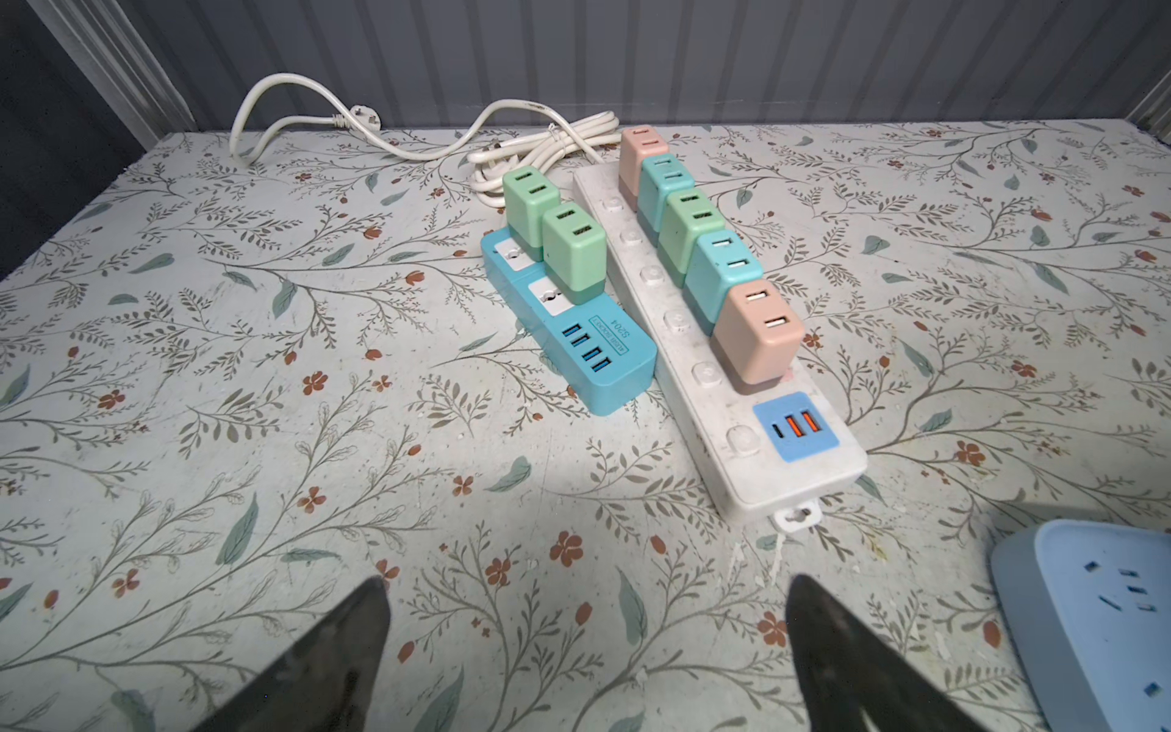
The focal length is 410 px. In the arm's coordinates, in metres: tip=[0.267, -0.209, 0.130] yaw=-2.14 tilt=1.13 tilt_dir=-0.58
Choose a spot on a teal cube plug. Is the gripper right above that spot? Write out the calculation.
Teal cube plug: pixel (530, 194)
Going straight down, the gripper lands at: (581, 658)
Error right in the picture ~ -0.031 m
Error up in the picture ~ 0.227 m
Picture right, in the arm's axes = (cos(yaw), sin(yaw)) = (cos(-2.14), sin(-2.14)) = (-0.539, -0.842)
Picture up, in the arm's axes = (-sin(yaw), cos(yaw)) = (0.842, -0.539)
Move = error right * picture right + error up * picture up = -0.031 * (-0.539, -0.842) + 0.227 * (0.842, -0.539) = (0.208, -0.096) m
New position = tip + move = (0.267, -0.209) + (0.208, -0.096) = (0.475, -0.305) m
Length of the move = sqrt(0.208**2 + (-0.096)**2) = 0.229 m
Lined up (within 0.02 m)? 0.229 >= 0.02, so no
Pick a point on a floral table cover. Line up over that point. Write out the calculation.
Floral table cover: pixel (290, 415)
Going straight down, the gripper lands at: (581, 658)
Error right in the picture ~ -0.183 m
Error up in the picture ~ 0.123 m
Picture right, in the arm's axes = (cos(yaw), sin(yaw)) = (cos(-2.14), sin(-2.14)) = (-0.539, -0.842)
Picture up, in the arm's axes = (-sin(yaw), cos(yaw)) = (0.842, -0.539)
Move = error right * picture right + error up * picture up = -0.183 * (-0.539, -0.842) + 0.123 * (0.842, -0.539) = (0.202, 0.088) m
New position = tip + move = (0.267, -0.209) + (0.202, 0.088) = (0.469, -0.121) m
Length of the move = sqrt(0.202**2 + 0.088**2) = 0.220 m
Lined up before the move (within 0.02 m)? 0.220 >= 0.02, so no
